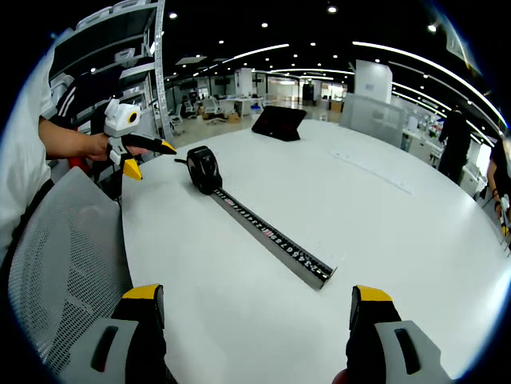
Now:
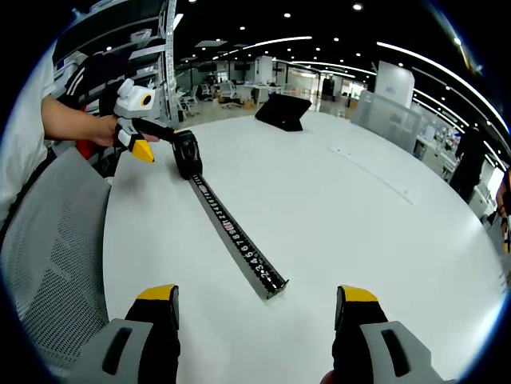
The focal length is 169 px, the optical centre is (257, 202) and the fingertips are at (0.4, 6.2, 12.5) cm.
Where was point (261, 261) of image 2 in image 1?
[308, 257]
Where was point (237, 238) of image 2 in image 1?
[280, 242]
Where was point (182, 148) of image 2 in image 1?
[202, 163]
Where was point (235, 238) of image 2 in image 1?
[278, 242]
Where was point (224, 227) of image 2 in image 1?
[265, 234]
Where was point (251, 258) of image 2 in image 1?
[299, 257]
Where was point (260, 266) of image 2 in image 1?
[309, 263]
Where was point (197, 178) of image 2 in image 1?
[219, 193]
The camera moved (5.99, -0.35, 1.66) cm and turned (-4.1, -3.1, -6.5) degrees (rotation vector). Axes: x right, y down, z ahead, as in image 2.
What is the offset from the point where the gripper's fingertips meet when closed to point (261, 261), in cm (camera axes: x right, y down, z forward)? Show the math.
Match in image 1: (308, 257)
Lens distortion: small
With the camera's turn undone = (308, 257) rotated by (4.1, 3.1, 6.5) degrees = (311, 251)
Disparity in x = 311 − 261 = 50 px
Pixels from centre = 311 − 257 = 54 px
Depth = (focal length × move right − pixels from centre × move ahead) ÷ disparity = (169 × 5.99 − 54 × 1.66) ÷ 50 = (1012.31 − 89.64) ÷ 50 = 922.67 ÷ 50 = 18.5 cm
Right of the camera ≈ 0.4 cm
Down from the camera ≈ 6.6 cm
From the fingertips = (right, down, depth) − fingertips = (0.4, 6.6, 18.5) − (0.4, 6.2, 12.5) = (0.0, 0.4, 6.0) cm
Is that point where the fingertips would close? no
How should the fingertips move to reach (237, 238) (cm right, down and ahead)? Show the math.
Match in image 1: (280, 242)
Lens distortion: small
With the camera's turn undone = (280, 242) rotated by (4.1, 3.1, 6.5) degrees = (285, 233)
Disparity in x = 285 − 237 = 48 px
Pixels from centre = 285 − 257 = 28 px
Depth = (focal length × move right − pixels from centre × move ahead) ÷ disparity = (169 × 5.99 − 28 × 1.66) ÷ 48 = (1012.31 − 46.48) ÷ 48 = 965.83 ÷ 48 = 20.1 cm
Right of the camera = (x − centre x) × depth ÷ focal length = (237 − 257) × 20.1 ÷ 169 = -2.4 cm
Down from the camera = (y − centre y) × depth ÷ focal length = (238 − 202) × 20.1 ÷ 169 = 4.3 cm
From the fingertips = (right, down, depth) − fingertips = (-2.4, 4.3, 20.1) − (0.4, 6.2, 12.5) = (-2.8, -1.9, 7.6) cm
Is that point where the fingertips would close? no
